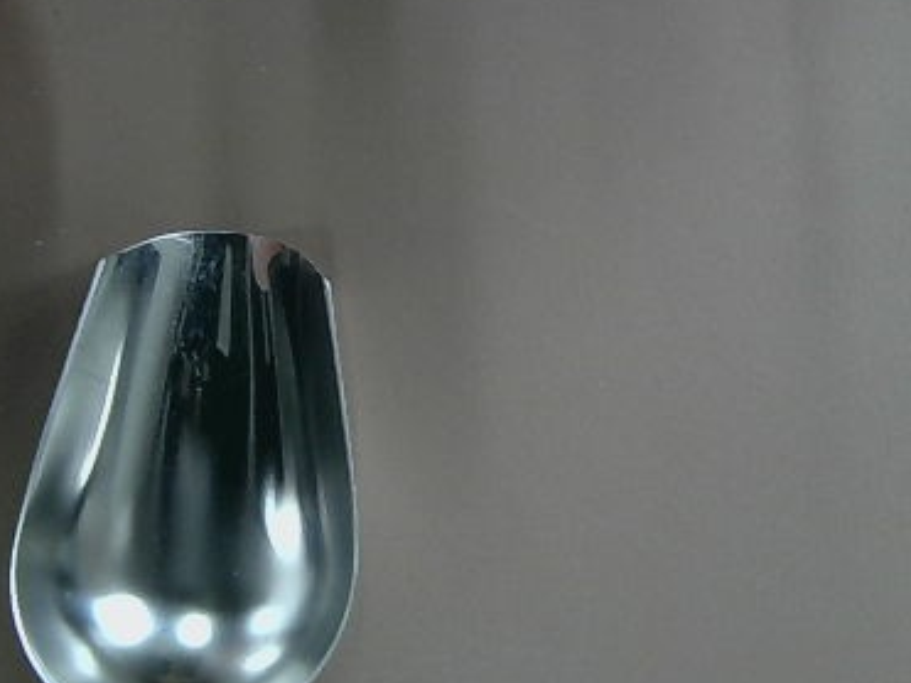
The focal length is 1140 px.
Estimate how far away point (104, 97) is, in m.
0.365
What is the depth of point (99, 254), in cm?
36.6
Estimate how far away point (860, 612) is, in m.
0.377
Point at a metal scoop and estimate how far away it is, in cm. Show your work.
Location: (185, 480)
Edge pixels: (11, 558), (357, 558)
Span in pixels = 357 - 11 = 346 px
Real span ~ 10.0 cm
Distance from the camera = focal length * real span / span in pixels = 1140 * 10.0 / 346 = 32.9 cm
